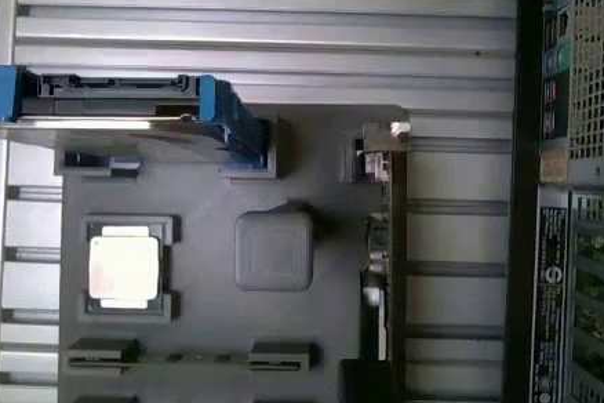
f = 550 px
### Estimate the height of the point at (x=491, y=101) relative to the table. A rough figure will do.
roughly 0 centimeters

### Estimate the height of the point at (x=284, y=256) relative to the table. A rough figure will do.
roughly 15 centimeters

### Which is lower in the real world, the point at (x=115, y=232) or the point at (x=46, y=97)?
the point at (x=115, y=232)

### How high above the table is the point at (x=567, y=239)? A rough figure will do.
roughly 2 centimeters

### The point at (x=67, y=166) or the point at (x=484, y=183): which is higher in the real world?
the point at (x=67, y=166)

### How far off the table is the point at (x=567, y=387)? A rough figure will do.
roughly 2 centimeters

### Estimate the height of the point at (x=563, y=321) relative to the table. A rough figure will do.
roughly 2 centimeters

